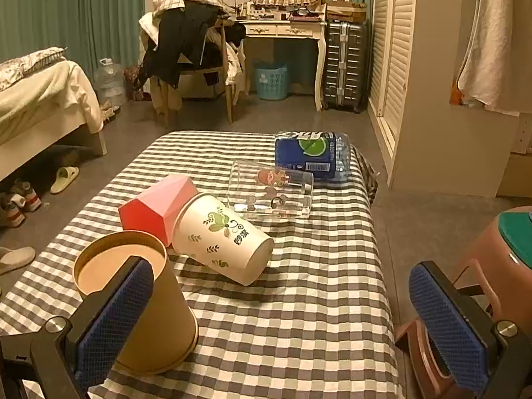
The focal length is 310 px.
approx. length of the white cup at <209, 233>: 96 millimeters.
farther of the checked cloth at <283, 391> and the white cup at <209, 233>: The white cup.
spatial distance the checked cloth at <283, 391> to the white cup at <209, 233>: 152 millimeters.
